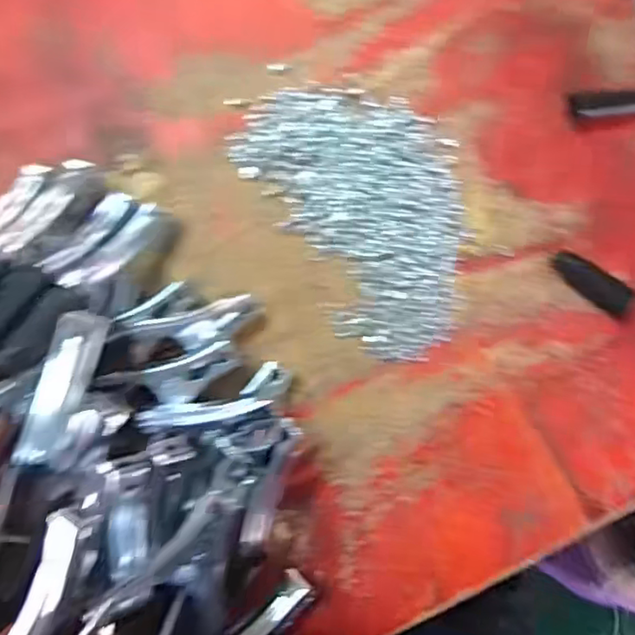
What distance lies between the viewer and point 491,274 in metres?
0.412

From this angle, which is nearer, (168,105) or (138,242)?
(138,242)

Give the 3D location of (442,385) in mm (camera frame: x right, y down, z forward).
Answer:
(90, 48, 410)

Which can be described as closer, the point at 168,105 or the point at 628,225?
the point at 628,225

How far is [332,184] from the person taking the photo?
416 millimetres

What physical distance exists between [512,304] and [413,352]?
7.9 centimetres

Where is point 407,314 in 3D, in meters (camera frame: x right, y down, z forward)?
(0.065, -0.002, 0.412)

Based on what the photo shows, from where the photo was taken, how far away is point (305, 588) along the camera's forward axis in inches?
15.12

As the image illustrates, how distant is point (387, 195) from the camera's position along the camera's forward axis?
1.348ft

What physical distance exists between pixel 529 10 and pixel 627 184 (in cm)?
14.9

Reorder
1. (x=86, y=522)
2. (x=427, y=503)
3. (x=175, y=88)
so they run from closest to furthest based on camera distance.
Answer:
(x=86, y=522)
(x=427, y=503)
(x=175, y=88)

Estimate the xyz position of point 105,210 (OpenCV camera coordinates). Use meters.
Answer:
(-0.143, -0.074, 0.414)

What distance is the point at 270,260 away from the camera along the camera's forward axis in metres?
0.446

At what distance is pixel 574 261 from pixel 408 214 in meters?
0.125

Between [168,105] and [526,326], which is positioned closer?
[526,326]

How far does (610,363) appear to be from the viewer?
0.403 meters

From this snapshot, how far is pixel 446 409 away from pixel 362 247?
0.130m

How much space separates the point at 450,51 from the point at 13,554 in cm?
42.5

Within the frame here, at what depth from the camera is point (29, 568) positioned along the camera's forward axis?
0.333 meters

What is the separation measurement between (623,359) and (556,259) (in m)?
0.086

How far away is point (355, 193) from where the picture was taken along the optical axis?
1.358ft

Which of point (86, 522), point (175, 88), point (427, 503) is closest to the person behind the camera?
point (86, 522)

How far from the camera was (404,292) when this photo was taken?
41.2 centimetres
